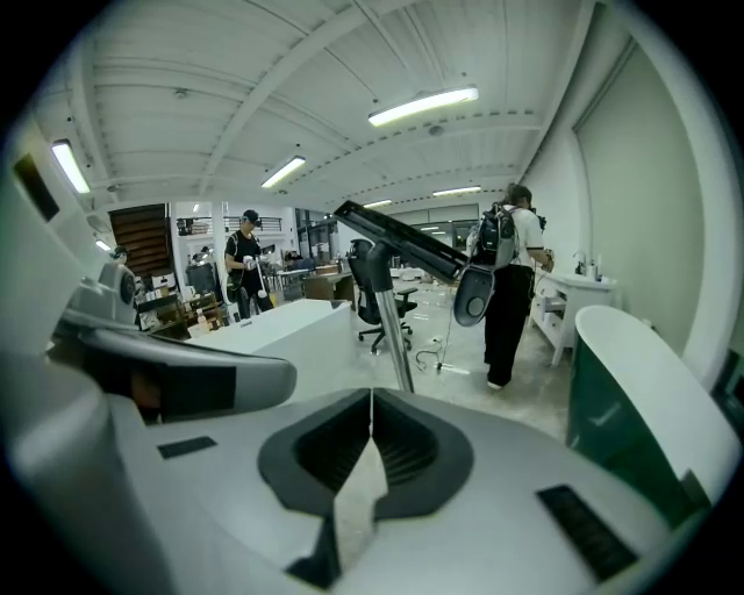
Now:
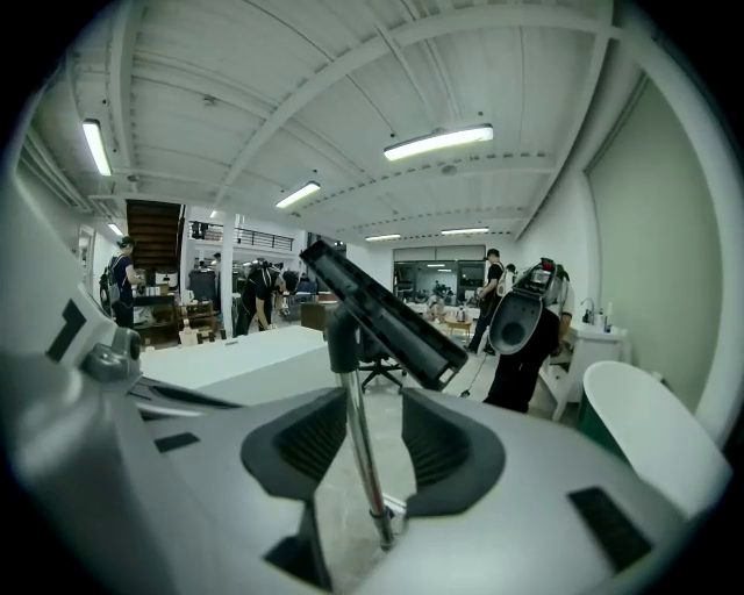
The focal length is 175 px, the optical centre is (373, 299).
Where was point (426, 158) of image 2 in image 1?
[411, 121]
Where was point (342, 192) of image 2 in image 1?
[328, 162]
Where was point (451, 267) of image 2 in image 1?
[445, 229]
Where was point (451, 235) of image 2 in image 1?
[443, 196]
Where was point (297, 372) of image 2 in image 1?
[313, 338]
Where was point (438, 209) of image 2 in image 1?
[428, 171]
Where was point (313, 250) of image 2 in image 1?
[342, 209]
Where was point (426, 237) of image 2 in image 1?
[417, 200]
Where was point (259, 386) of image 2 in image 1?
[282, 355]
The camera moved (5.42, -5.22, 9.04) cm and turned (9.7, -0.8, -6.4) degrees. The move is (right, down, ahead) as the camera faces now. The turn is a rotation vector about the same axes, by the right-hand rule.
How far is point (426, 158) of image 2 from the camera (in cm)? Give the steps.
Match in image 1: (411, 121)
Lens distortion: too large to triangulate
Depth ≈ 207.5 cm
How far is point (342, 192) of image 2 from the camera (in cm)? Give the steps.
Match in image 1: (328, 162)
Lens distortion: too large to triangulate
Depth ≈ 319.2 cm
